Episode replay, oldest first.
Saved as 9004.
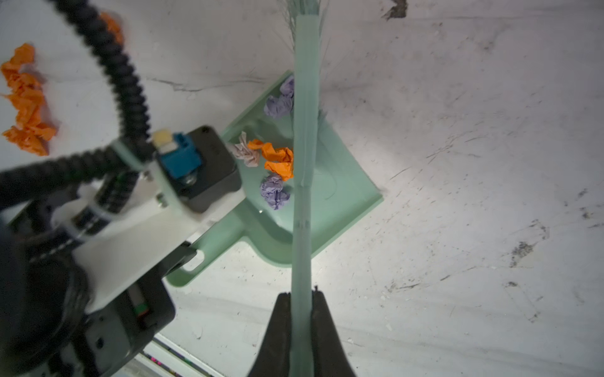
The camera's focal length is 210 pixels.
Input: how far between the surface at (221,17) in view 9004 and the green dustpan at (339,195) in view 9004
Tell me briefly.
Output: It's about 8 inches.
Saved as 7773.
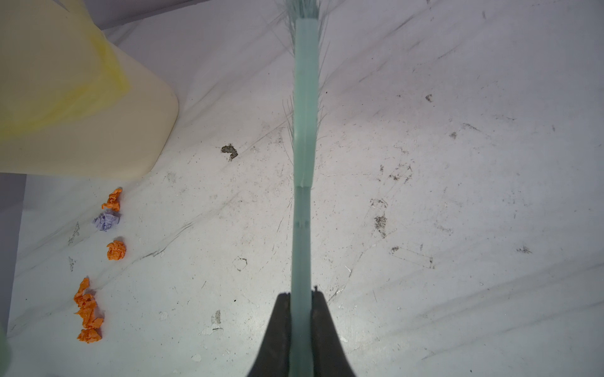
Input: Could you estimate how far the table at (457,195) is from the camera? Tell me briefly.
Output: It's 10 inches away.
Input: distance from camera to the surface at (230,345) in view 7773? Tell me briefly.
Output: Its depth is about 13 inches.
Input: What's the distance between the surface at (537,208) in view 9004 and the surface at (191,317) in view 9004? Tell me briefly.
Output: Straight line: 15 inches.
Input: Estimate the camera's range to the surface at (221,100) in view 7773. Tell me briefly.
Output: Somewhere near 14 inches.
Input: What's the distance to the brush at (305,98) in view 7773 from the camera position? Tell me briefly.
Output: It's roughly 3 inches from the lens.
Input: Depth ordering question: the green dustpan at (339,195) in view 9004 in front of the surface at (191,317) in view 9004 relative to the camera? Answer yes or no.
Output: yes
